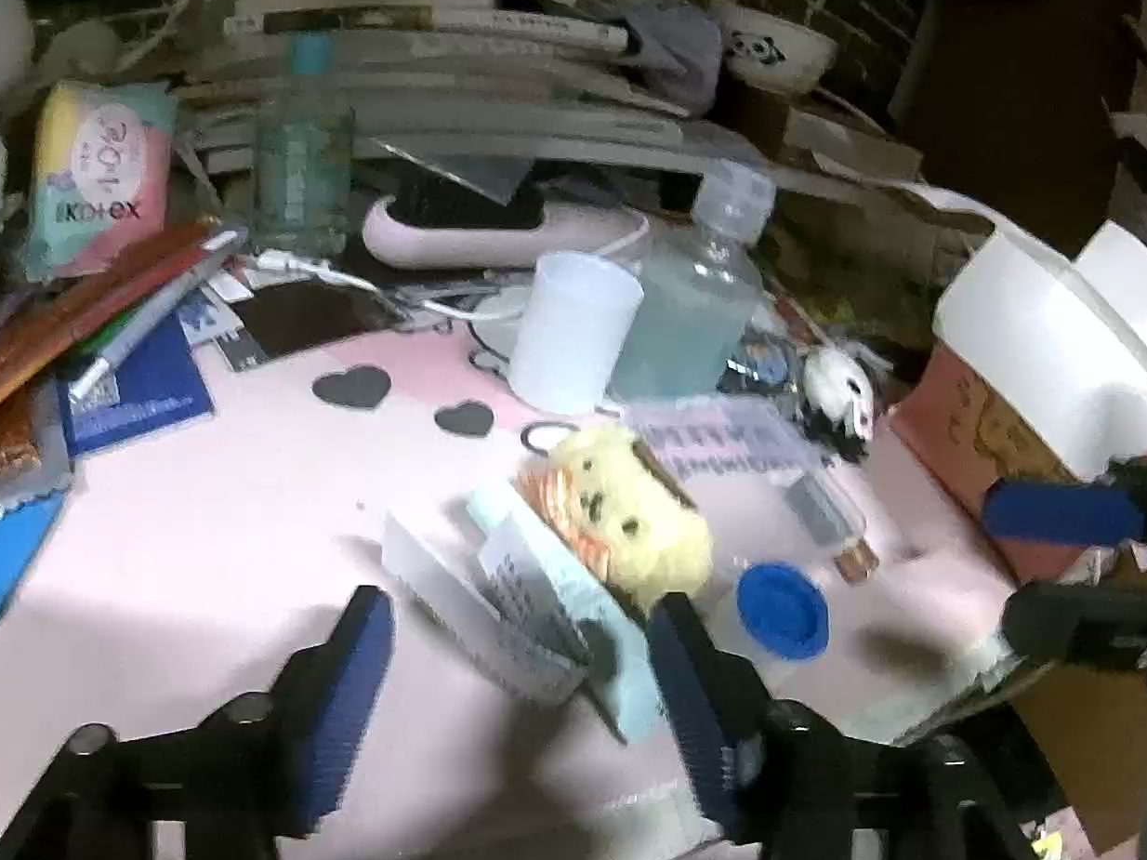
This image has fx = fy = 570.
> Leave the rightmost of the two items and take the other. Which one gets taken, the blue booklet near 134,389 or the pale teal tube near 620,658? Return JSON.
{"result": "the blue booklet"}
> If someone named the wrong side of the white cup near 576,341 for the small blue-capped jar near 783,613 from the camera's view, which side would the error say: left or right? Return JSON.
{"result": "left"}
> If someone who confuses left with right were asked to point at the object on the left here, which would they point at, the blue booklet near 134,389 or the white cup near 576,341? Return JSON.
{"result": "the white cup"}
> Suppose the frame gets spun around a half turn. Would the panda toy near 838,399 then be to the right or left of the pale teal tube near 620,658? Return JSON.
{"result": "left"}
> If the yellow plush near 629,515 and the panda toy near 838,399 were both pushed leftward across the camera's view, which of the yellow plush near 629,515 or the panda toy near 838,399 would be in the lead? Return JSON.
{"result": "the yellow plush"}
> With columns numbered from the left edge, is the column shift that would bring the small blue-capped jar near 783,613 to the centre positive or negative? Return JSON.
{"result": "negative"}
